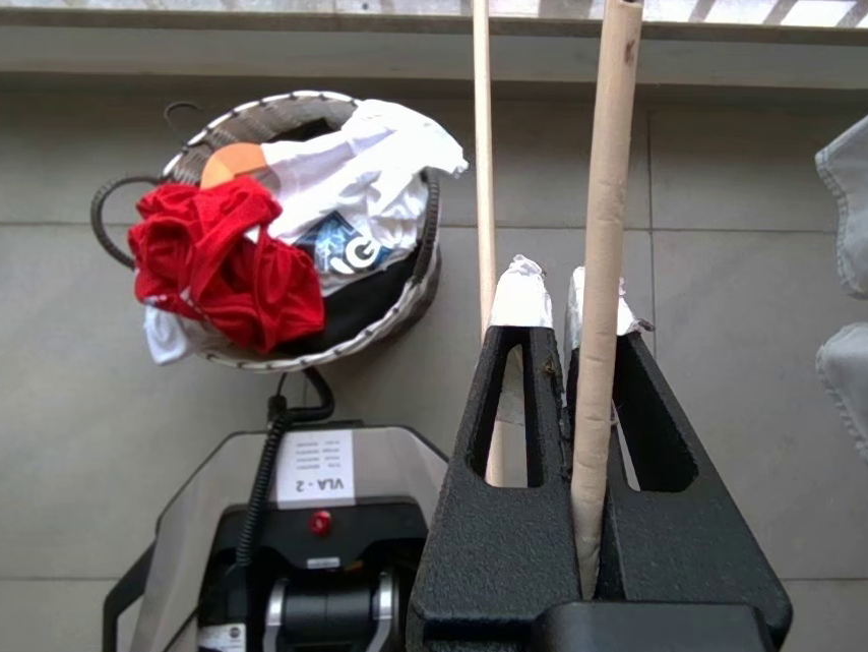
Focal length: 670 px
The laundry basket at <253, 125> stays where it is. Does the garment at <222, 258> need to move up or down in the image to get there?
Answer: up
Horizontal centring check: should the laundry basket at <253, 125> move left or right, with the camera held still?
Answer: right
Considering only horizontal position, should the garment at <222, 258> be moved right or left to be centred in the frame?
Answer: right
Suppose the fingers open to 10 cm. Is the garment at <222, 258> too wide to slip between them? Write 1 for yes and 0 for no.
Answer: 1
